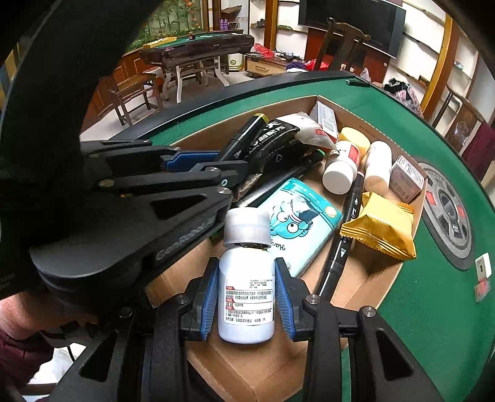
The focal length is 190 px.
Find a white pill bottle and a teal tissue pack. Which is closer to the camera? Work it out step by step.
White pill bottle: pixel (246, 278), depth ≈ 9.4 cm
Teal tissue pack: pixel (303, 219), depth ≈ 13.1 cm
Depths: 9.4 < 13.1
Answer: white pill bottle
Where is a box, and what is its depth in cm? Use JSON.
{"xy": [265, 371], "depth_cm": 9.5}
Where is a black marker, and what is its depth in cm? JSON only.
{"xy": [330, 275], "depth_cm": 12.0}
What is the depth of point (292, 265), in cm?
11.9
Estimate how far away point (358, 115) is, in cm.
27.9
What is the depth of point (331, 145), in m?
0.16
